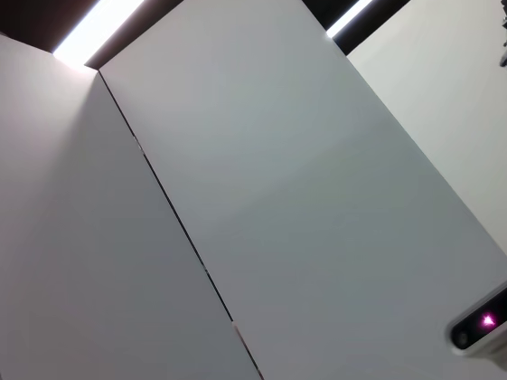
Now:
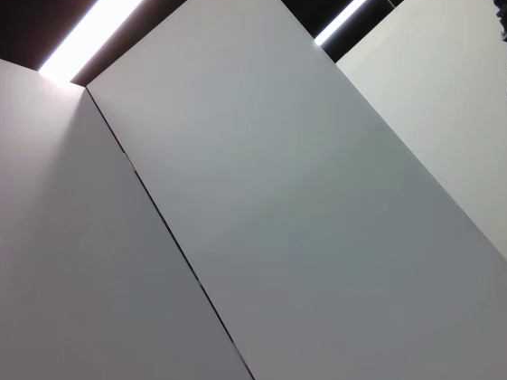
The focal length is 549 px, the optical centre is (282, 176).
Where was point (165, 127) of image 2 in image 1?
[175, 112]
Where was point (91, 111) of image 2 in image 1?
[103, 95]
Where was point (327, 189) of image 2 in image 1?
[333, 179]
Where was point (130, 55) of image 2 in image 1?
[143, 40]
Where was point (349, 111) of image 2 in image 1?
[357, 103]
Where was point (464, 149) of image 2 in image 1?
[475, 144]
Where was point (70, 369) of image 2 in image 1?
[76, 345]
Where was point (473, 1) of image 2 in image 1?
out of view
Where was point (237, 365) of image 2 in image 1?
[238, 348]
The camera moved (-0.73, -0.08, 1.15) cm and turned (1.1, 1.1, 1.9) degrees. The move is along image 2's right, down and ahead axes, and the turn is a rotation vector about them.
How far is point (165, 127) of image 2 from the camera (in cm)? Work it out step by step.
In image 1: (175, 112)
Lens distortion: small
Without the rotation = (175, 112) rotated by (-1.1, -1.1, -1.9) degrees = (162, 126)
Shift in x = 162 − 165 = -3 px, too small to triangulate
Estimated depth ≈ 106.1 cm
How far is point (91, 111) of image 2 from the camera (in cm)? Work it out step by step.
In image 1: (103, 95)
Lens distortion: small
Without the rotation = (103, 95) rotated by (-1.1, -1.1, -1.9) degrees = (89, 111)
Shift in x = 89 − 91 = -2 px, too small to triangulate
Estimated depth ≈ 108.9 cm
